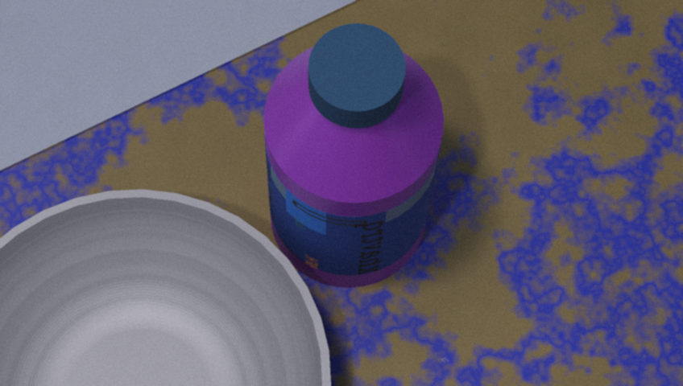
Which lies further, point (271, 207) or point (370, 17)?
point (370, 17)

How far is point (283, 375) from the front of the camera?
57.2cm

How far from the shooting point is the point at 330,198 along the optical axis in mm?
517

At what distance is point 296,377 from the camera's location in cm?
56.7

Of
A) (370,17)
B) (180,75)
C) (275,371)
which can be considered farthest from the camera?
(180,75)

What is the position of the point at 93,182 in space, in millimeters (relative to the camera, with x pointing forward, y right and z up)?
(615, -96, 4)

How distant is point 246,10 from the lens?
1.571 metres

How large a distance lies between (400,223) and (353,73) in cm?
7.9

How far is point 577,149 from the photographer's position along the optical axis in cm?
62.4

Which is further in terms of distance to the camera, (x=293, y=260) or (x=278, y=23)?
(x=278, y=23)

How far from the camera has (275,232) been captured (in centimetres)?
59.9

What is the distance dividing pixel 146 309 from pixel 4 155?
37.58 inches

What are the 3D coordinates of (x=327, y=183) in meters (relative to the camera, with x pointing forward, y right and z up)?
(0.514, -0.005, 0.003)

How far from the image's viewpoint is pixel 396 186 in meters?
0.517

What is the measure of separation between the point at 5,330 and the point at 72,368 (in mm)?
28

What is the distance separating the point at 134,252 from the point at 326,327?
0.252 feet

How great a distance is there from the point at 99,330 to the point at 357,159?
13.9 cm

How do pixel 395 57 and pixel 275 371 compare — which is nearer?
pixel 395 57

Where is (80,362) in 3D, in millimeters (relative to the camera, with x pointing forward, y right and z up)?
(585, -96, -62)

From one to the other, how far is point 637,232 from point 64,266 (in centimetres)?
21.6

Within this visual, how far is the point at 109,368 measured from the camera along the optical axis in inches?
23.01

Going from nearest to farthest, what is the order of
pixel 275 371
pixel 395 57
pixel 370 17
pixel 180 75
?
pixel 395 57 < pixel 275 371 < pixel 370 17 < pixel 180 75

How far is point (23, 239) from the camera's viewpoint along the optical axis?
569 mm
